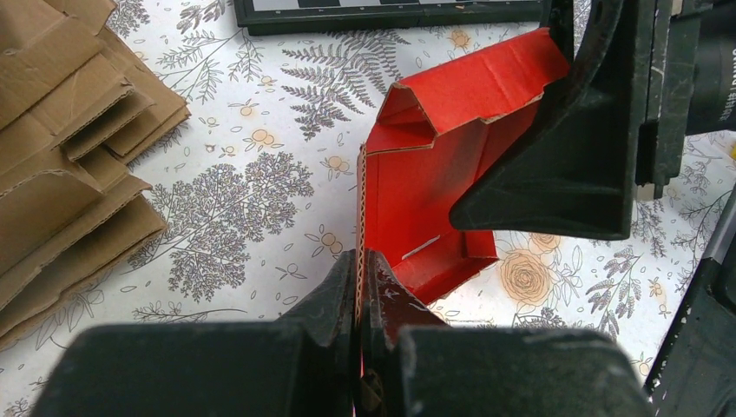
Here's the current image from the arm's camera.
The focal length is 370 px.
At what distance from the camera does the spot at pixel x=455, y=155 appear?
20.4 centimetres

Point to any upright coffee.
not found

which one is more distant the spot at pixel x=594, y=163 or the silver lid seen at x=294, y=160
not in this picture

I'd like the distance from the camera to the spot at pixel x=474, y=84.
13.9 centimetres

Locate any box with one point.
x=435, y=166

